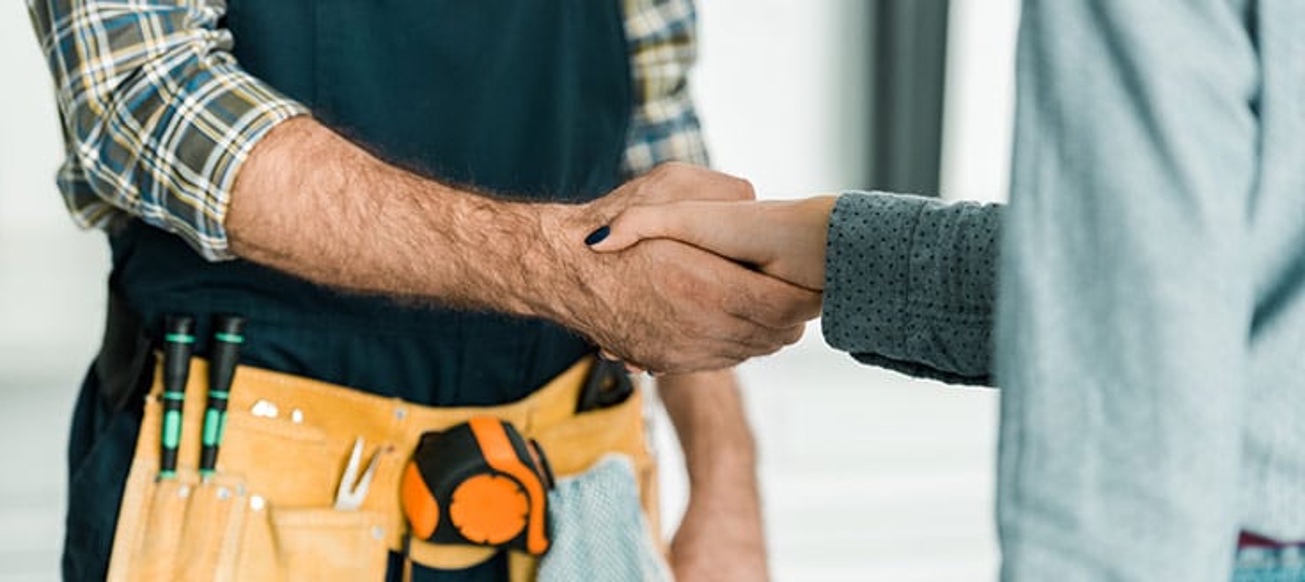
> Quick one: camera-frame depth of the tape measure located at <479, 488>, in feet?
The camera's distance to the tape measure located at <479, 488> comes out to 4.6 feet.
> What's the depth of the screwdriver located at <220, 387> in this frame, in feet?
The screwdriver located at <220, 387> lies at roughly 4.5 feet from the camera.
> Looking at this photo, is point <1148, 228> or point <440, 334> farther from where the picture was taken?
Between point <1148, 228> and point <440, 334>, the greater distance from the camera belongs to point <440, 334>.
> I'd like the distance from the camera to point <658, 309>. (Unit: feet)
From where the picture was taken, point <658, 309> is about 4.4 feet away.
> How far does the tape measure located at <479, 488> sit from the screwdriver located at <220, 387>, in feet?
The straight-line distance between the screwdriver located at <220, 387> and the tape measure located at <479, 488> is 0.5 feet.
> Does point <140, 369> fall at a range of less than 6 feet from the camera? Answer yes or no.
Yes.
